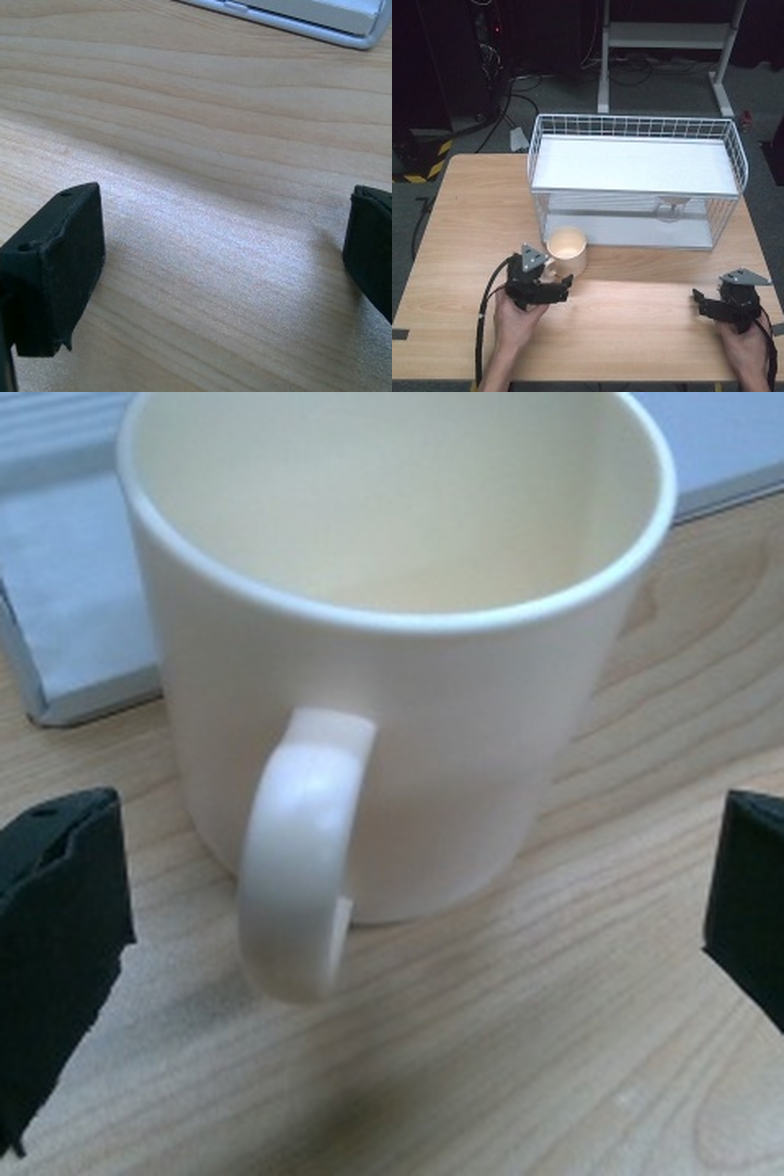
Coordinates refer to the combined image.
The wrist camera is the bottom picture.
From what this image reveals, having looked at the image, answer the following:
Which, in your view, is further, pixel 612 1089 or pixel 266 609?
pixel 612 1089

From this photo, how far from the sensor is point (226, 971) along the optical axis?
149 millimetres

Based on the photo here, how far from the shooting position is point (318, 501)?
5.94 inches

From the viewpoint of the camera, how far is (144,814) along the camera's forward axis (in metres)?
0.167

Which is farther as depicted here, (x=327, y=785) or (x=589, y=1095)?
(x=589, y=1095)

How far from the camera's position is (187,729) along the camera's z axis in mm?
123

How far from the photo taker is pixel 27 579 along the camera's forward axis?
0.598 feet

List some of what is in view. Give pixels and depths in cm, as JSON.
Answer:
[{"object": "mug", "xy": [390, 639], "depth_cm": 8.4}]

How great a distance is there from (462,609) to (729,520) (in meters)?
0.145

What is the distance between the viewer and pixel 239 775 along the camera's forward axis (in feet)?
0.387

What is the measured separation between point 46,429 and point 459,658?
0.668 ft

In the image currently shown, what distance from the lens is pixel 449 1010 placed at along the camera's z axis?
0.494 ft

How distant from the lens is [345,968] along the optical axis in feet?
0.501

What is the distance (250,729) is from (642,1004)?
10.6 centimetres

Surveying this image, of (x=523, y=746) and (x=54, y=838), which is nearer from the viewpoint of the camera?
(x=54, y=838)

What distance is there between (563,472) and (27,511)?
6.06 inches

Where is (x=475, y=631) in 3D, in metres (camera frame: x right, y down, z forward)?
(0.010, -0.018, 0.085)

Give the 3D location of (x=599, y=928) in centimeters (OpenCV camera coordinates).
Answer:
(4.7, 3.3, 16.4)
